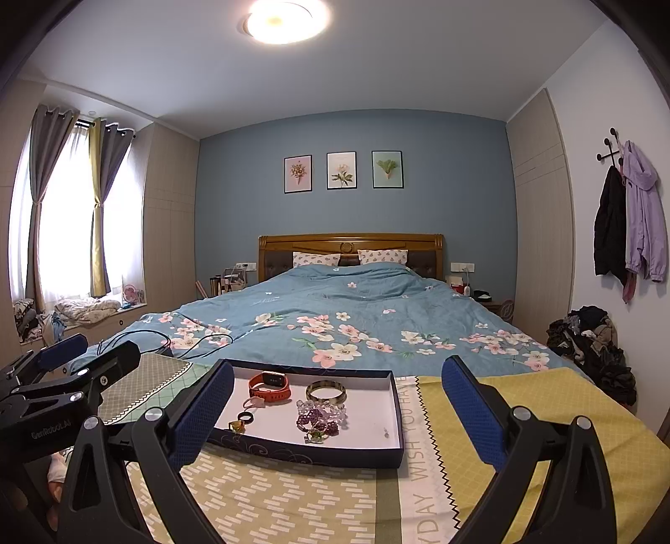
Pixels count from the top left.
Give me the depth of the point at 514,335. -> 80.2 cm
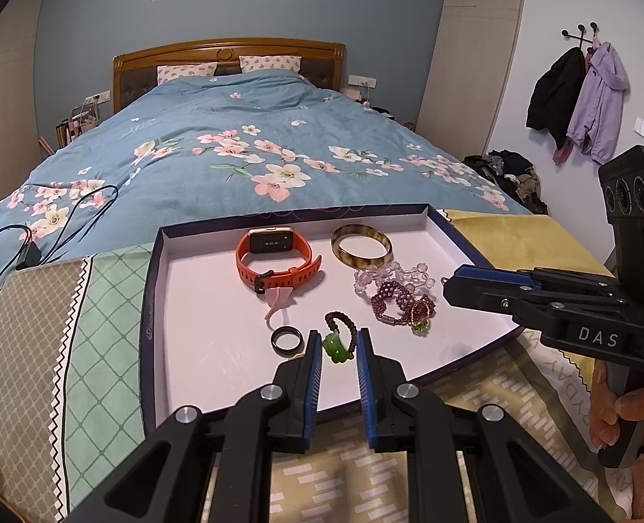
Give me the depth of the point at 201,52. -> 144.9 cm
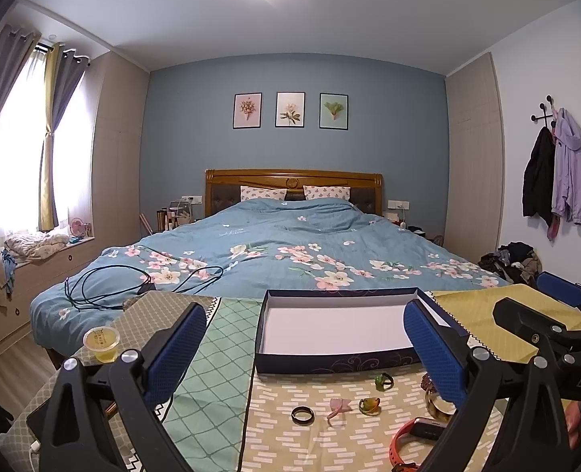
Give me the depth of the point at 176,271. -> 85.1 cm
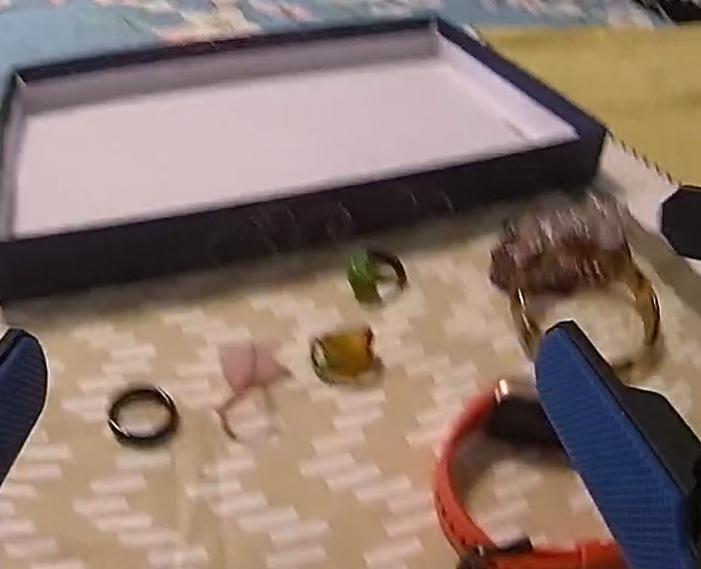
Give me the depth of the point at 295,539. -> 16.6 cm
